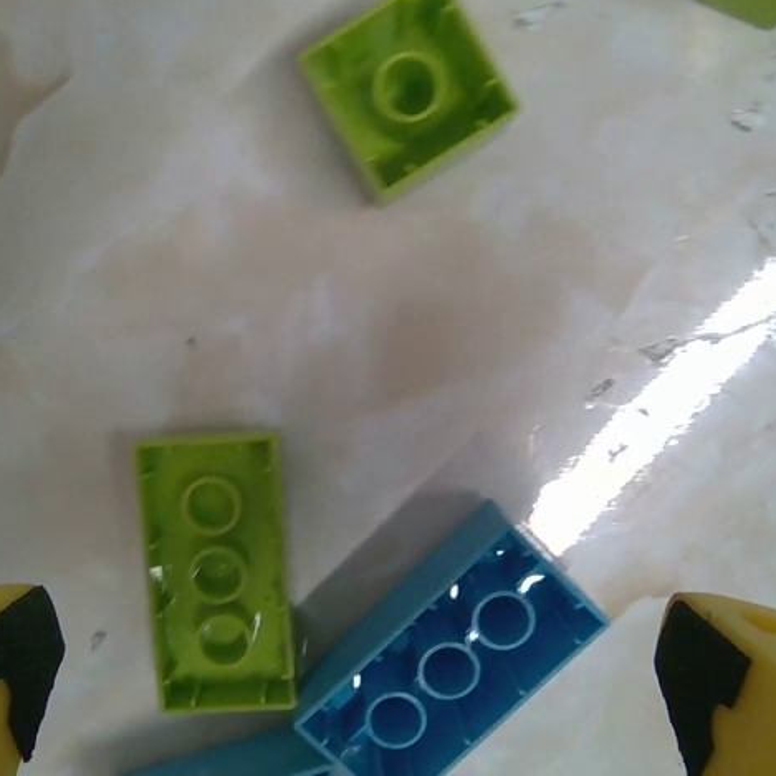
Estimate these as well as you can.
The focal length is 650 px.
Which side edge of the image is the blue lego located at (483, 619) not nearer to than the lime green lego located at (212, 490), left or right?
left
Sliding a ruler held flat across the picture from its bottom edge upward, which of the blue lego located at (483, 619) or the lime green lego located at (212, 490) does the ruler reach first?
the blue lego
